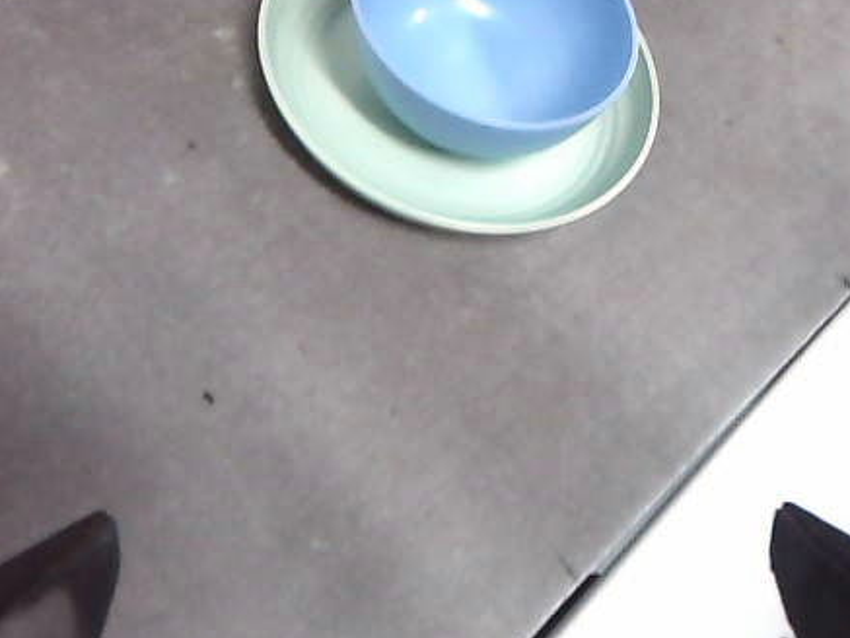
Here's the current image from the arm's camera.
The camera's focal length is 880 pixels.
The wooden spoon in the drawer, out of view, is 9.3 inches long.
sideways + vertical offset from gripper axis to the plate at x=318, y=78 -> left by 6.4 centimetres and up by 3.1 centimetres
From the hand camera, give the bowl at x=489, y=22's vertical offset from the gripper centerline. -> up by 5.5 centimetres
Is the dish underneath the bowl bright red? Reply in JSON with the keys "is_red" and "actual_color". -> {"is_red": false, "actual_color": "pale green"}
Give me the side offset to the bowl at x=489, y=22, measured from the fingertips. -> right by 2.0 centimetres
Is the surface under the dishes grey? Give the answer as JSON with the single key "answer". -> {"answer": "yes"}
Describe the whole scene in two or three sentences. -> A blue bowl sits on a pale green plate near the top of the view, resting on a mottled grey surface. The surface ends in a diagonal edge at the lower right, with a bright white area beyond it. Two dark gripper fingers poke in at the bottom corners.
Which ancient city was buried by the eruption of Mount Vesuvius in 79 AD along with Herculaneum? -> Pompeii was buried by the eruption along with Herculaneum.
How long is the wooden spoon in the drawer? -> 9.3 inches
